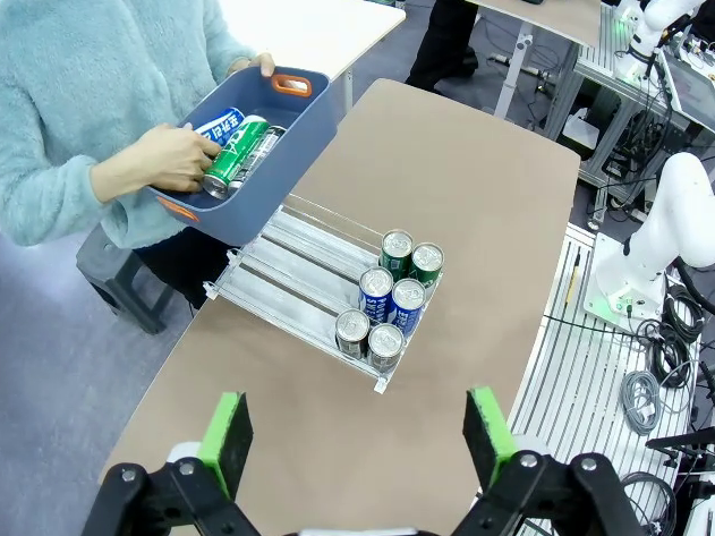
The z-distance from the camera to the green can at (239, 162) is 54.0 cm.
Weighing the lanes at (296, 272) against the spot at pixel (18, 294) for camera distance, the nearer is the lanes at (296, 272).
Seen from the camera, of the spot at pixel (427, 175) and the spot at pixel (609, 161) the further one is the spot at pixel (609, 161).
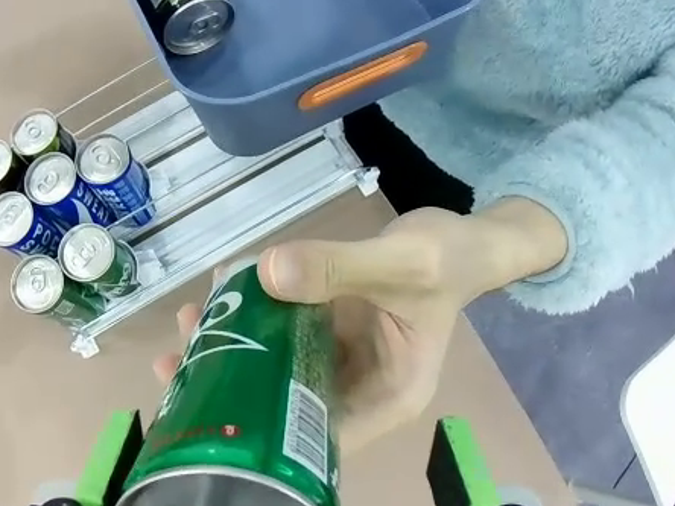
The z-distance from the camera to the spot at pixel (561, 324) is 159.4 cm.
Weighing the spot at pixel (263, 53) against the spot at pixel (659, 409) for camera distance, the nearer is the spot at pixel (263, 53).
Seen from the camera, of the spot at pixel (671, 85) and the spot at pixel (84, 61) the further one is the spot at pixel (84, 61).
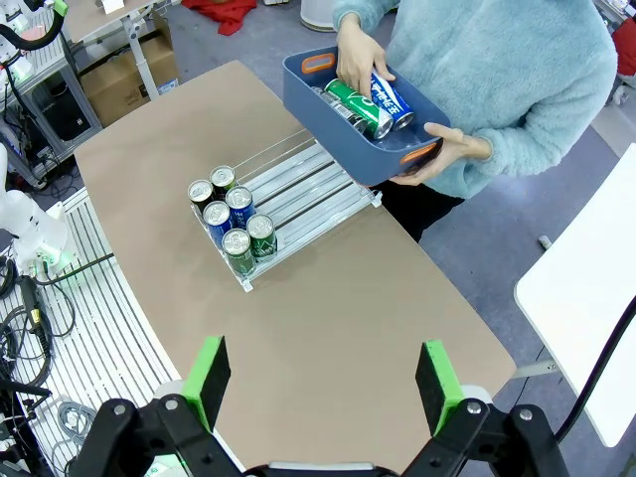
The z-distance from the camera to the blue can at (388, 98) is 60.0 cm.
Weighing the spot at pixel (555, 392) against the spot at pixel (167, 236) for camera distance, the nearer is the spot at pixel (167, 236).
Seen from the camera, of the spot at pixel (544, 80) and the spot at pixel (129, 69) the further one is the spot at pixel (129, 69).
